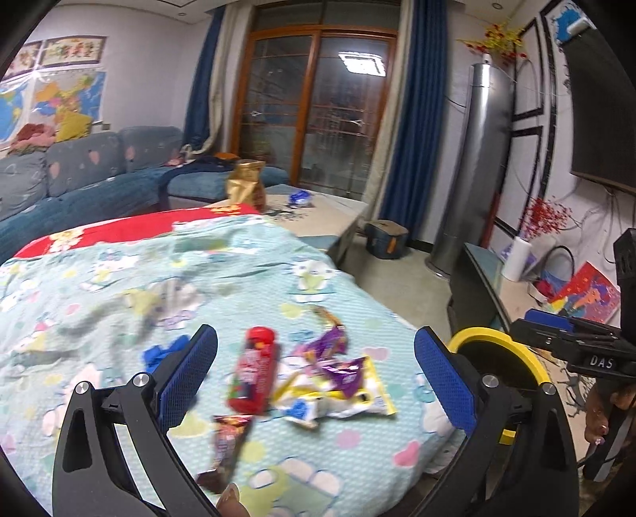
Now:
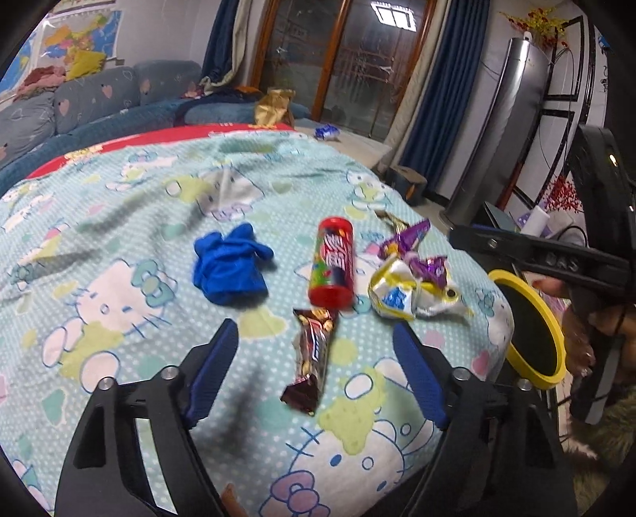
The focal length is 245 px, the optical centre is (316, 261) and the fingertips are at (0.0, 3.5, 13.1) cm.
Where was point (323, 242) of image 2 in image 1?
[242, 356]
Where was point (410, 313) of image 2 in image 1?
[312, 423]
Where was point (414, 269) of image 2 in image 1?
[325, 377]
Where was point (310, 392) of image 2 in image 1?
[216, 481]
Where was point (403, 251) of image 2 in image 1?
[319, 358]
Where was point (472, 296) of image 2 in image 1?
[408, 385]
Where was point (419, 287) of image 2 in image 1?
[326, 396]
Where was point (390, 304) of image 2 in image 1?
[292, 415]
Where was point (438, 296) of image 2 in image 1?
[350, 401]
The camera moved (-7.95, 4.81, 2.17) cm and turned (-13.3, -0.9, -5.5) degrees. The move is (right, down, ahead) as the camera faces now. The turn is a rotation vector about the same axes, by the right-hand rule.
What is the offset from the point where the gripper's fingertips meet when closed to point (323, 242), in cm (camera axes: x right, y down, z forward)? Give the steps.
Same point in image 1: (242, 356)
Lens distortion: too large to triangulate
Depth ≈ 20.9 cm
Right of the camera = (x - centre x) · depth / focal length = (323 - 316) · 20.9 / 245 = 0.6 cm
Down from the camera = (y - centre y) · depth / focal length = (242 - 261) · 20.9 / 245 = -1.6 cm
Offset = (right, down, depth) - fingertips = (0.6, -1.6, 20.9) - (0.0, 3.5, 13.1) = (0.6, -5.1, 7.8) cm
Would closing now pinch that exact spot? no
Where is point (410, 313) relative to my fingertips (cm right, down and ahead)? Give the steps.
Same point in image 1: (312, 423)
Lens distortion: too large to triangulate
Depth ≈ 16.1 cm
Right of the camera ≈ 6.6 cm
Down from the camera ≈ 3.7 cm
Offset = (right, down, depth) - fingertips = (6.6, 3.7, 16.1) - (0.0, 3.5, 13.1) = (6.6, 0.2, 3.0) cm
Would closing now pinch that exact spot? no
